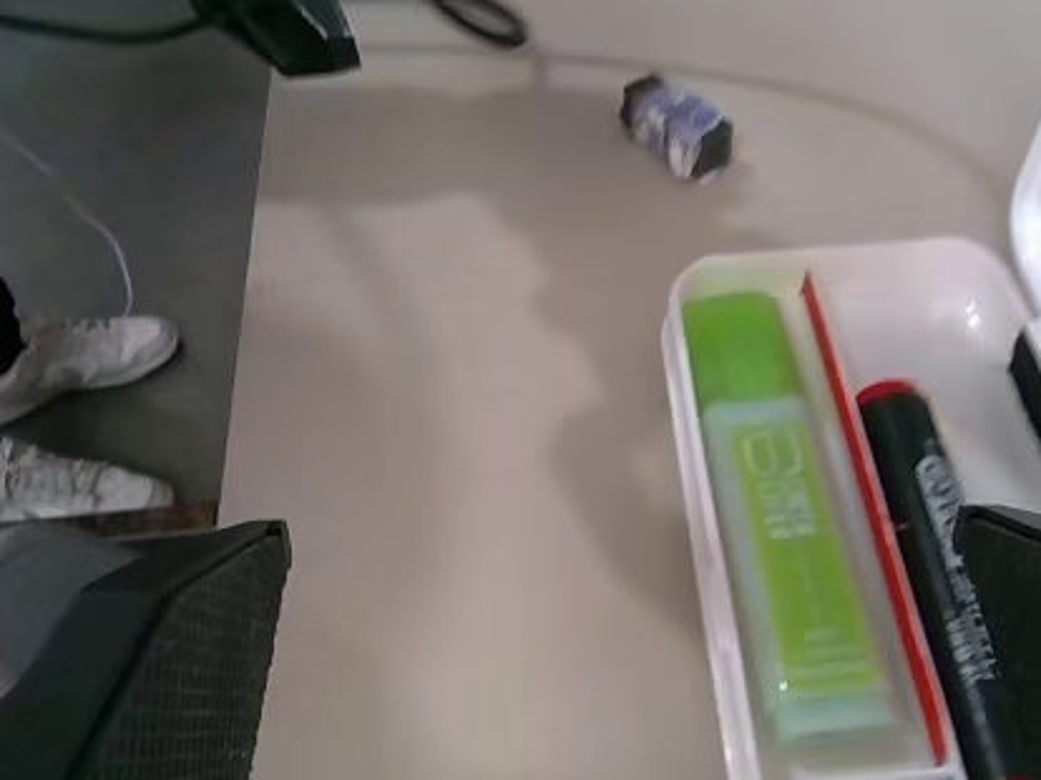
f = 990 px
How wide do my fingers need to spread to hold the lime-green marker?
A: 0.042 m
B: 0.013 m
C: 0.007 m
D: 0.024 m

D

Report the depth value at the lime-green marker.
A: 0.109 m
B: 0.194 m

B

